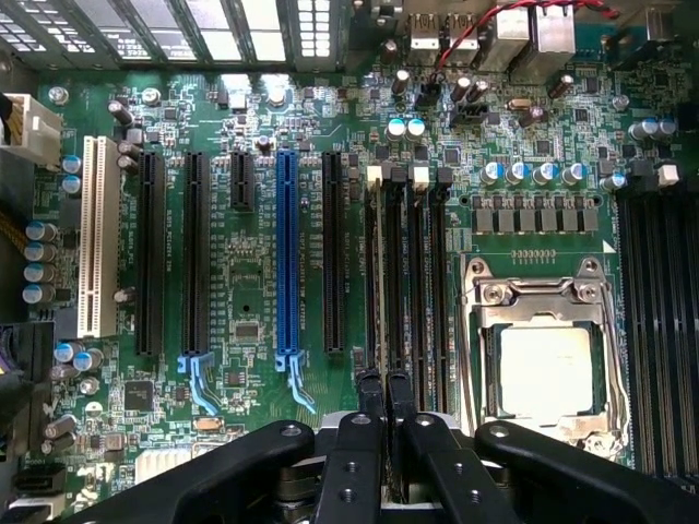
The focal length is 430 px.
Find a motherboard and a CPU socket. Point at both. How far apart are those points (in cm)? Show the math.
Motherboard: pixel (268, 237), depth: about 19.9 cm
CPU socket: pixel (540, 362), depth: about 19.3 cm
Gap in the image plane: about 13.6 cm
Depth gap = 19.9 - 19.3 = 0.6 cm
Straight-line distance = sqrt(gap in the image plane^2 + depth gap^2) = sqrt(13.6^2 + 0.6^2) = 13.6 cm
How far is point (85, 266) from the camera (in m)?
0.18
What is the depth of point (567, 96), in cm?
21.2
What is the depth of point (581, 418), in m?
0.19
